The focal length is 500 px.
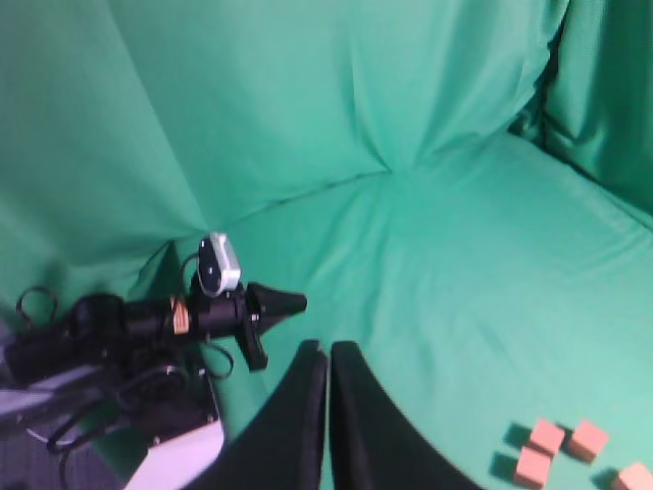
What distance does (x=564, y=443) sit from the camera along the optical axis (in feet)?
1.93

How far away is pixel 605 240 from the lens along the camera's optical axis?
843 millimetres

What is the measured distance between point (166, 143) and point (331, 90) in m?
0.27

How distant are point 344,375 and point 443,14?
81.5cm

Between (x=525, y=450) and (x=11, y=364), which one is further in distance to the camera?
(x=525, y=450)

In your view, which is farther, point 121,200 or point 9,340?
point 121,200

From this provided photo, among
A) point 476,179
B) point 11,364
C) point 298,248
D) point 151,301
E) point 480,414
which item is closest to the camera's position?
point 11,364

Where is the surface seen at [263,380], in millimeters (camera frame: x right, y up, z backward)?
(-89, -211, -690)

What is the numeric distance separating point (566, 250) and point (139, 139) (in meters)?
0.70

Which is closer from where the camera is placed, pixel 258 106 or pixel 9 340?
pixel 9 340

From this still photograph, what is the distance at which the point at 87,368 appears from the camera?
0.53 metres

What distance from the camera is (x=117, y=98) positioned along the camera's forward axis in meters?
0.68

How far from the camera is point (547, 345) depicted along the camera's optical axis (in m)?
0.70

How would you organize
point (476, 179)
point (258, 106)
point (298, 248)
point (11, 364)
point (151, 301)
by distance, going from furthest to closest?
point (476, 179), point (298, 248), point (258, 106), point (151, 301), point (11, 364)

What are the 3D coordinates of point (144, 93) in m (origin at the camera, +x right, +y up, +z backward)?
(-0.253, 0.183, -0.691)

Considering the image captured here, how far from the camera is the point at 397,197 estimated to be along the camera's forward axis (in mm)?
973

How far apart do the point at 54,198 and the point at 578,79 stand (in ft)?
2.91

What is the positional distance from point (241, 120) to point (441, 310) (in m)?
0.42

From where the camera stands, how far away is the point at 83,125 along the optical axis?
0.68 m

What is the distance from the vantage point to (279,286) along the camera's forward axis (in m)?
0.82

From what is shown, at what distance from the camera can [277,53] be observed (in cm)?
72.7

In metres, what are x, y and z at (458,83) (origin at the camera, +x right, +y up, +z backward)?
(0.238, 0.263, -0.923)

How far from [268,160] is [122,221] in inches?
10.19
